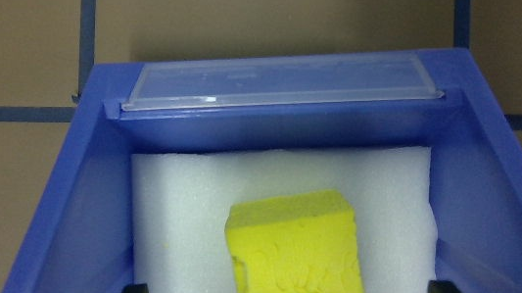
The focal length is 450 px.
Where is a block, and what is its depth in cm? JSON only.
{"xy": [302, 276], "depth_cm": 19.9}
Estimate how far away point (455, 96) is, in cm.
22.0
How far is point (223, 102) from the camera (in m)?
0.224
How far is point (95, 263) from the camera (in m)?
0.213
